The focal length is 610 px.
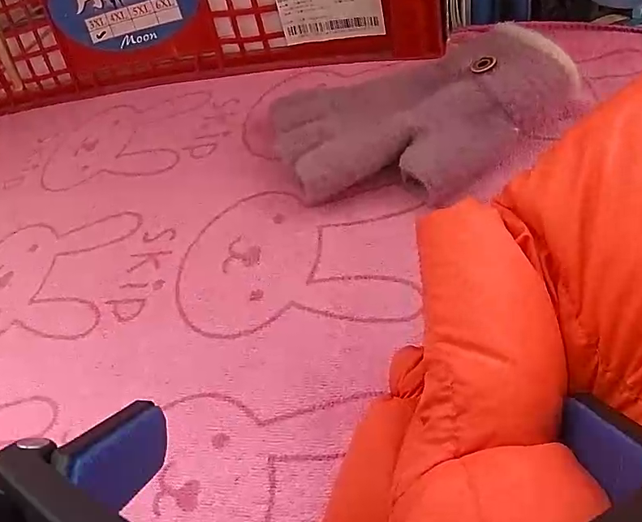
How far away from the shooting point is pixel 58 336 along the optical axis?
0.759 feet

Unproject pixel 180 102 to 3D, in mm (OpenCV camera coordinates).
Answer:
(-81, -90, 334)

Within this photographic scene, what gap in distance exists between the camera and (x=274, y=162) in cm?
27.9

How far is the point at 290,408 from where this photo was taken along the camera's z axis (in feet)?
0.629

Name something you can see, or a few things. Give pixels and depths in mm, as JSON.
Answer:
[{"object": "grey glove", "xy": [417, 118], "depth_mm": 245}, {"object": "pink bunny-print cloth", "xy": [60, 288], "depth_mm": 250}]

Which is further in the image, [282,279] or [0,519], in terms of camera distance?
[282,279]

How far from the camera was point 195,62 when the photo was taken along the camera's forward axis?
34.8 centimetres

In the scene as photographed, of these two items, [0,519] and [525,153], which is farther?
[525,153]

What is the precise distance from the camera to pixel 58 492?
7.9 cm

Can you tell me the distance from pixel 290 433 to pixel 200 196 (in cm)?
12.9

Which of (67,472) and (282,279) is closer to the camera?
(67,472)

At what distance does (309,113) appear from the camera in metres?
0.271

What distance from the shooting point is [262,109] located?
1.027 ft

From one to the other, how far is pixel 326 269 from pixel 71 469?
5.76 inches

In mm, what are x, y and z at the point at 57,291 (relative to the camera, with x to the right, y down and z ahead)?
(-117, 13, 250)

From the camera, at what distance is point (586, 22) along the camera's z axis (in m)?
0.305

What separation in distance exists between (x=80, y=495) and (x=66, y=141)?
0.980 ft

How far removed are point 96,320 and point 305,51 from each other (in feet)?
0.637
